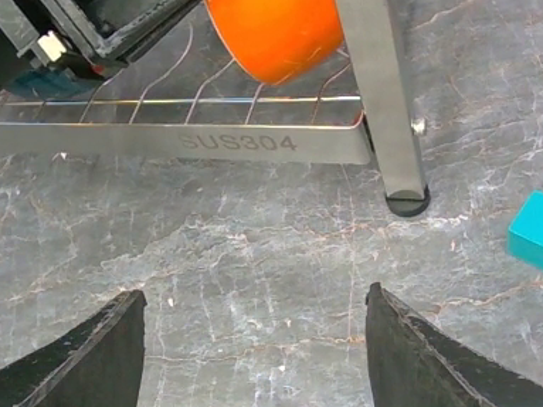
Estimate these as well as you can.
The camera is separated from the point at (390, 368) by 120 mm.
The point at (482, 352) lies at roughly 282 mm from the camera.
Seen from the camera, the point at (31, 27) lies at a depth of 225 mm.
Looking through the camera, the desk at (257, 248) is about 349 mm away.
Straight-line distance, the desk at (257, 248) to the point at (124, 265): 87 mm.
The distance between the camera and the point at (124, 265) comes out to 373 mm.
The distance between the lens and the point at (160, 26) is 265 mm.
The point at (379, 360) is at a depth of 131 mm.
